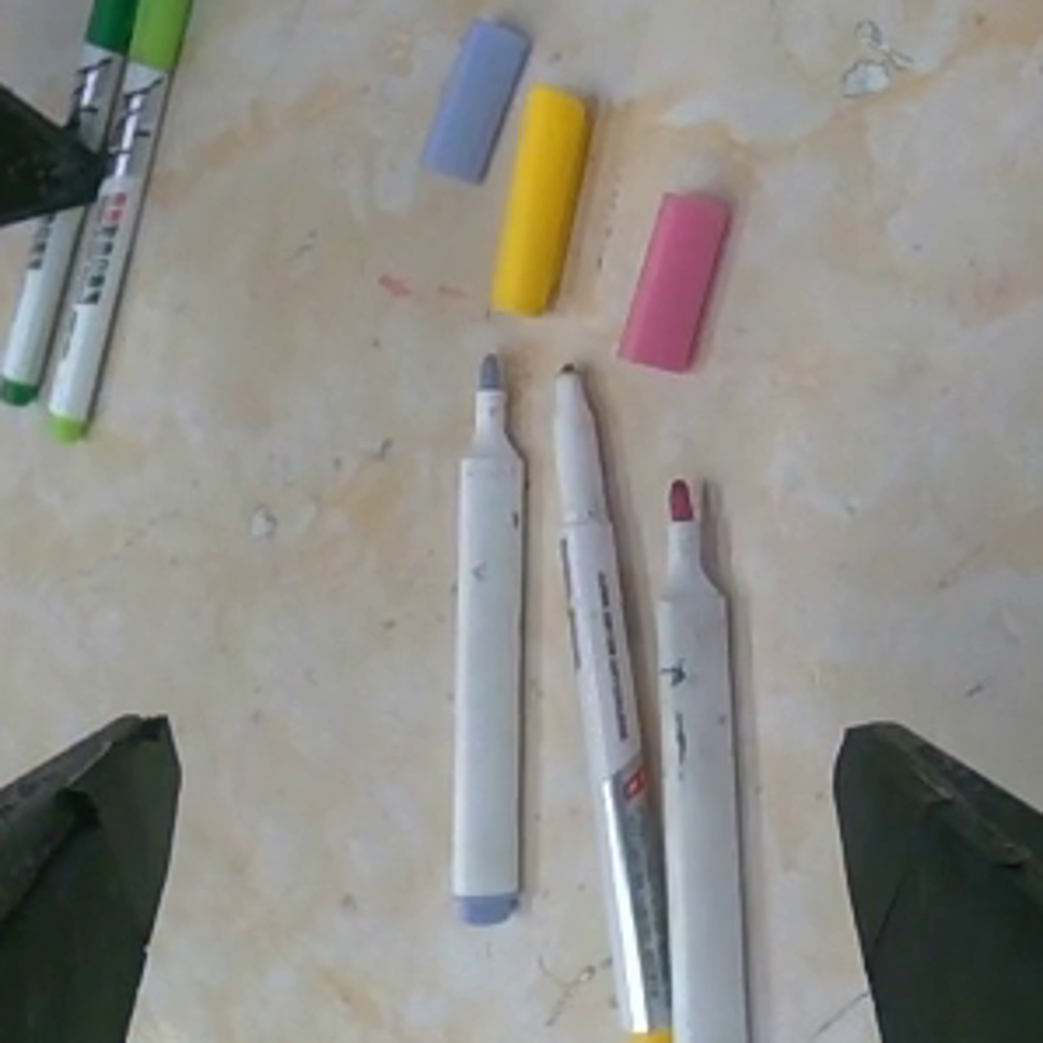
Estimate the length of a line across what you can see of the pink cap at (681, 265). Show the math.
Actual size ≈ 3.1 cm
Endpoints: (652, 367), (701, 195)
Apparent size = √((701 − 652)² + (367 − 195)²) = 179 px
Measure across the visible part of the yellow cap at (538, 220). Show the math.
Actual size ≈ 4.1 cm
Endpoints: (523, 311), (562, 91)
Apparent size = √((562 − 523)² + (311 − 91)²) = 223 px
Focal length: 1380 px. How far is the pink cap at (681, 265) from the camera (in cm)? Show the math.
Distance from the camera = focal length × actual size / apparent size = 1380 × 3.1 / 179 = 23.9 cm
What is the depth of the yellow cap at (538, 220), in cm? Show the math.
Distance from the camera = focal length × actual size / apparent size = 1380 × 4.1 / 223 = 25.4 cm
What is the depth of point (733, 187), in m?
0.242
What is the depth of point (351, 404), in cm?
30.4
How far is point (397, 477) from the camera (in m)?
0.296
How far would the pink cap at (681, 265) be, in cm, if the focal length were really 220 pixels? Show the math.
Distance from the camera = focal length × actual size / apparent size = 220 × 3.1 / 179 = 3.8 cm
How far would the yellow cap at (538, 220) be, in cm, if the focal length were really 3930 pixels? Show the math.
Distance from the camera = focal length × actual size / apparent size = 3930 × 4.1 / 223 = 72.3 cm
